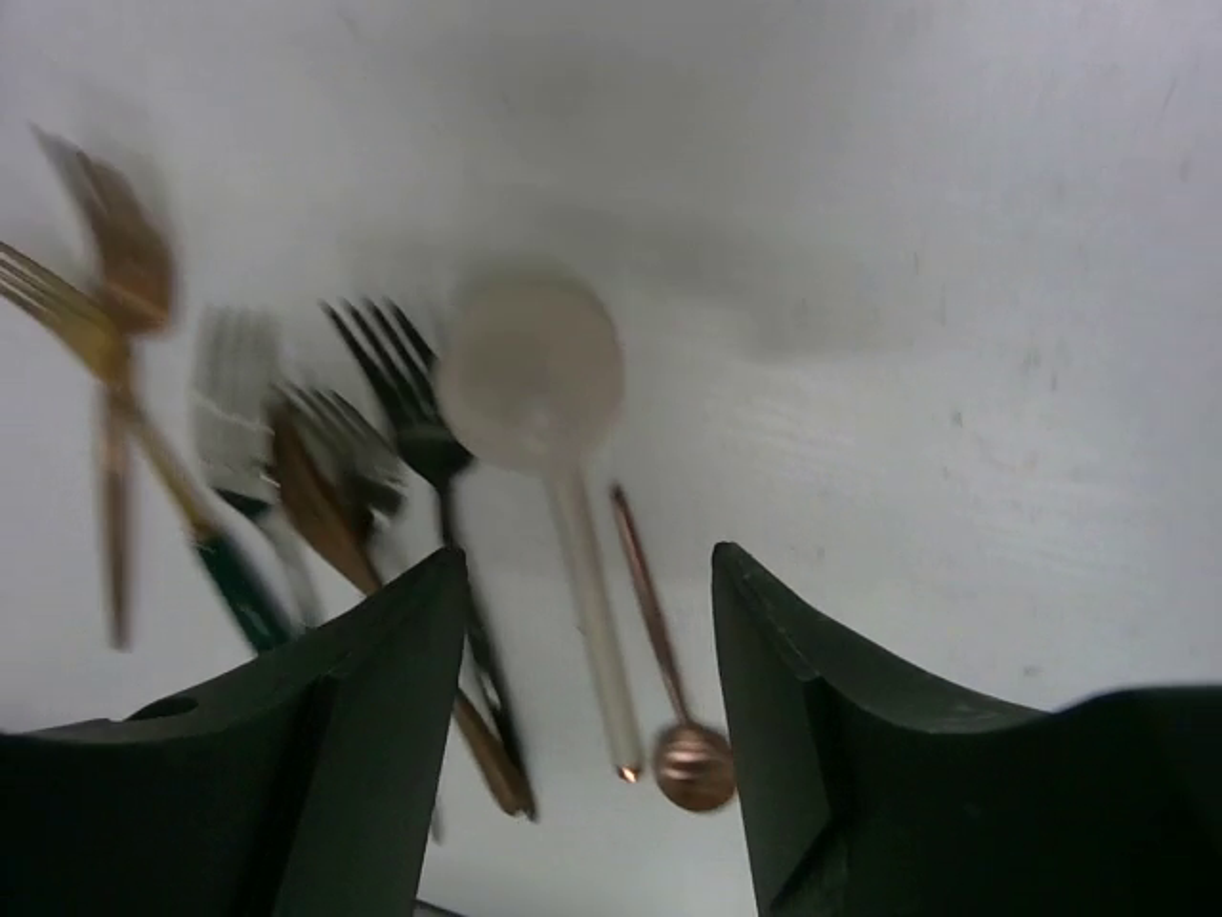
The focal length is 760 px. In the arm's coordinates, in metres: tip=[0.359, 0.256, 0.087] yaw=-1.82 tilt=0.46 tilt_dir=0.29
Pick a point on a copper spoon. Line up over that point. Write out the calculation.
Copper spoon: at (694, 759)
Where the gripper would land: (648, 438)
Offset right in the picture ≈ 0.016 m
Offset up in the picture ≈ -0.116 m
Picture right, in the arm's axes = (cos(yaw), sin(yaw)) = (cos(-1.82), sin(-1.82)) = (-0.247, -0.969)
Picture up, in the arm's axes = (-sin(yaw), cos(yaw)) = (0.969, -0.247)
Move = offset right × picture right + offset up × picture up = 0.016 × (-0.247, -0.969) + (-0.116) × (0.969, -0.247) = (-0.116, 0.013) m
Target = tip + move = (0.359, 0.256) + (-0.116, 0.013) = (0.243, 0.269) m
Distance to move = √((-0.116)² + 0.013²) = 0.117 m
Lined up before the move (within 0.02 m)? 0.117 ≥ 0.02, so no
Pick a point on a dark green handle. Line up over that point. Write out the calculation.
Dark green handle: at (256, 612)
Where the gripper would land: (648, 438)
Offset right in the picture ≈ -0.140 m
Offset up in the picture ≈ -0.081 m
Picture right, in the arm's axes = (cos(yaw), sin(yaw)) = (cos(-1.82), sin(-1.82)) = (-0.247, -0.969)
Picture up, in the arm's axes = (-sin(yaw), cos(yaw)) = (0.969, -0.247)
Move = offset right × picture right + offset up × picture up = -0.140 × (-0.247, -0.969) + (-0.081) × (0.969, -0.247) = (-0.044, 0.156) m
Target = tip + move = (0.359, 0.256) + (-0.044, 0.156) = (0.315, 0.412) m
Distance to move = √((-0.044)² + 0.156²) = 0.162 m
Lined up before the move (within 0.02 m)? 0.162 ≥ 0.02, so no
